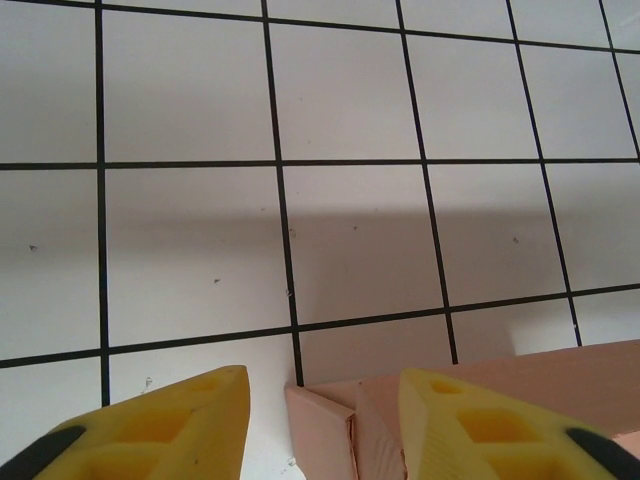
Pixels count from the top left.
(1) How far is pixel <385, 63> from where the picture was taken?
A. 0.277 meters
B. 0.117 meters
C. 0.180 meters
D. 0.426 meters
Solution: A
(2) In three-dimensional space, how far apart are pixel <204, 287> and pixel <621, 278>?
A. 0.190 meters
B. 0.474 meters
C. 0.300 meters
Solution: C
(3) As seen in the photo, which lies farther from the camera: pixel <594, 131> or pixel <504, 270>?
A. pixel <594, 131>
B. pixel <504, 270>
Solution: A
(4) Length of the straight line joining pixel <594, 131> and pixel <385, 63>?
A. 0.098 meters
B. 0.183 meters
Solution: B
